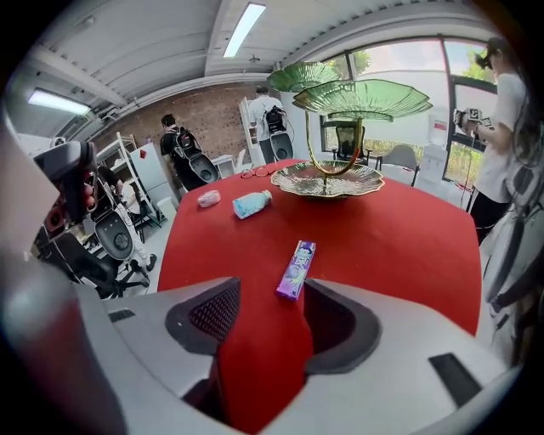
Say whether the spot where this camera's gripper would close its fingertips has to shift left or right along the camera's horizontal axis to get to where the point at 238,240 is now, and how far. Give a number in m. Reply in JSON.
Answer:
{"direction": "left", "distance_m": 0.048}

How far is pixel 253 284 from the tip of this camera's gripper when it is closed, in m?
0.046

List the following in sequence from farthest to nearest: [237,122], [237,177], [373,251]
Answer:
1. [237,122]
2. [237,177]
3. [373,251]

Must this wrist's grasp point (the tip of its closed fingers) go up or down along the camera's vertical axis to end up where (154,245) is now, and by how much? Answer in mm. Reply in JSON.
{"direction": "down", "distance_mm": 426}

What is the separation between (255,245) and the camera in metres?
0.194

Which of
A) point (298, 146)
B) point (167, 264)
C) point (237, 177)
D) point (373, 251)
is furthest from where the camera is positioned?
point (298, 146)

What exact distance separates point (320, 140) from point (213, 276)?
11.818ft

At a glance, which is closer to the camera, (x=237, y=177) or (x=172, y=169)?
(x=237, y=177)

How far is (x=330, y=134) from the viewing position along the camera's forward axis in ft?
8.789

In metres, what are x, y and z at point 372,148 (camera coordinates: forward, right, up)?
(1.936, 1.974, 1.307)

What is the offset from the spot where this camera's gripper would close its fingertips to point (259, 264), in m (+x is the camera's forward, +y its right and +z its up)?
(0.057, -0.008, -0.012)

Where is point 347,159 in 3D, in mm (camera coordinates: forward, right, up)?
(1913, 1310, 967)

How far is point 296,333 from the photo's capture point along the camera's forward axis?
9.0 centimetres

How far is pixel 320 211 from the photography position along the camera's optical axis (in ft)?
0.773

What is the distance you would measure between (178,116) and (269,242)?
3.703 meters

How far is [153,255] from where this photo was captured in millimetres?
1316

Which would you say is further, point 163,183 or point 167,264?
point 163,183

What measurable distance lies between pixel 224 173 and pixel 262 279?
2.955 meters

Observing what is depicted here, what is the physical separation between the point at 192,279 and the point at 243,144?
3661 mm

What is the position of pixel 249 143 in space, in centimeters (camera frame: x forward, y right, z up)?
(308.7, -55.5, 190.0)

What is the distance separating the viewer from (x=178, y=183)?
9.033 ft

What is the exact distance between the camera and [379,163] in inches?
50.75

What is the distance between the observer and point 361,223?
0.186m

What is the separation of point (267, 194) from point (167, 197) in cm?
296.0

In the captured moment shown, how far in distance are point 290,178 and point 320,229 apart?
17.8 cm

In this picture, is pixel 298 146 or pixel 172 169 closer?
pixel 172 169

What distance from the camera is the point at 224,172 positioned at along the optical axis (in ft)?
8.890
